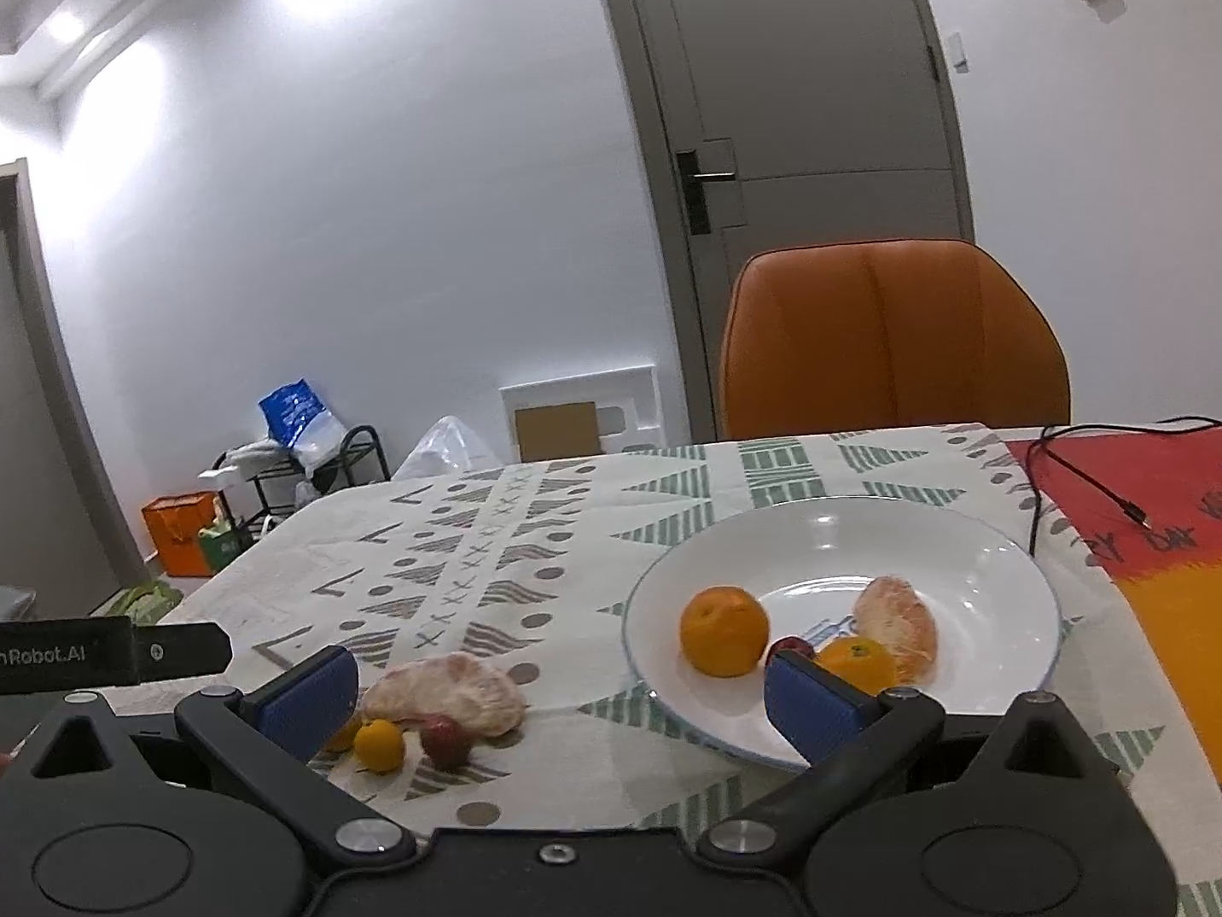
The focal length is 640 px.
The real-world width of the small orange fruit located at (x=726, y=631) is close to 4 centimetres.
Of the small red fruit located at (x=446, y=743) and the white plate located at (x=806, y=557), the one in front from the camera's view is the small red fruit.
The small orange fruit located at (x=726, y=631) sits 27 centimetres from the camera.
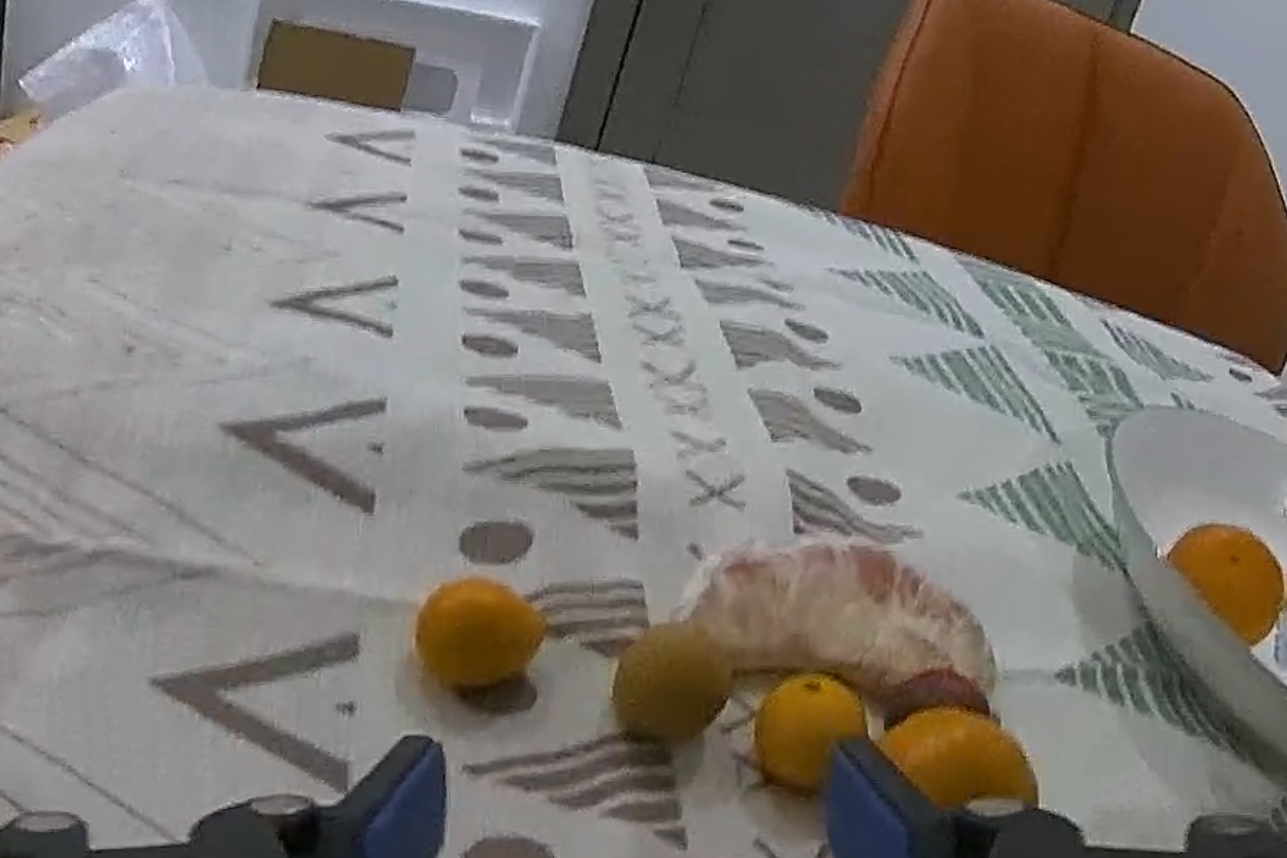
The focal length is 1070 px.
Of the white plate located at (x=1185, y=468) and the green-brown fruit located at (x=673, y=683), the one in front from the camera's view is the green-brown fruit.
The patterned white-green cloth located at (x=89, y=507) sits 23 centimetres from the camera.
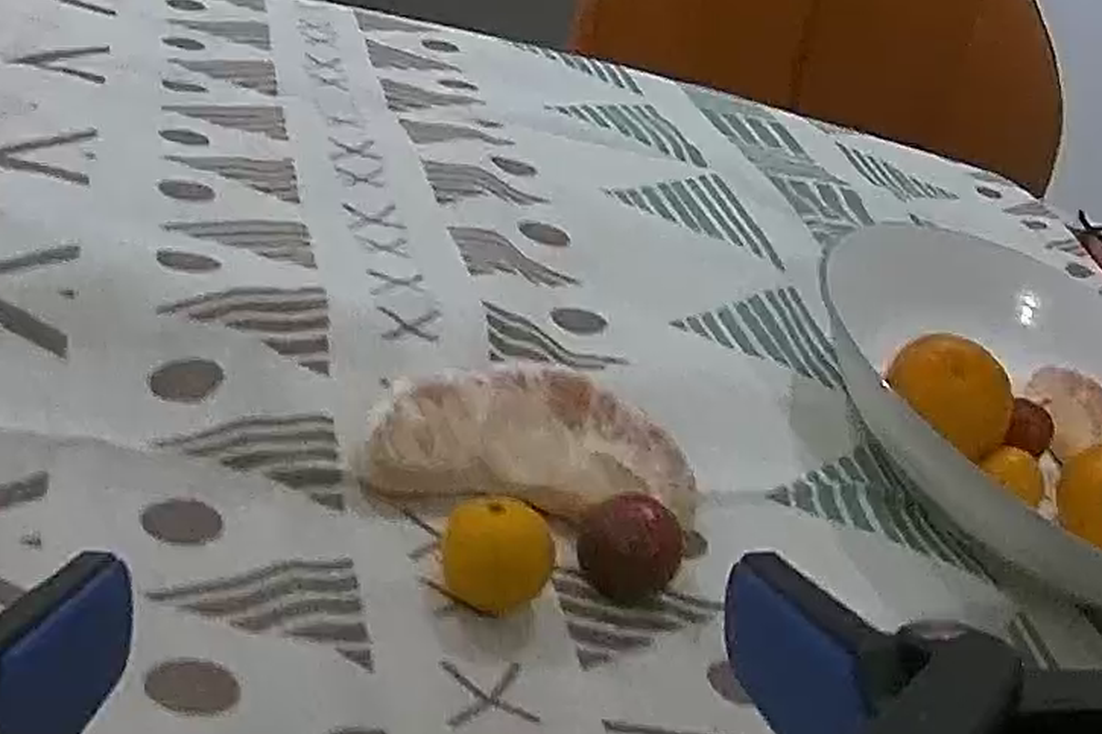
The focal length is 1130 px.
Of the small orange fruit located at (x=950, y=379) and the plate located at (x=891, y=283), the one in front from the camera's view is the small orange fruit.
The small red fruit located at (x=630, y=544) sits 25 centimetres from the camera.
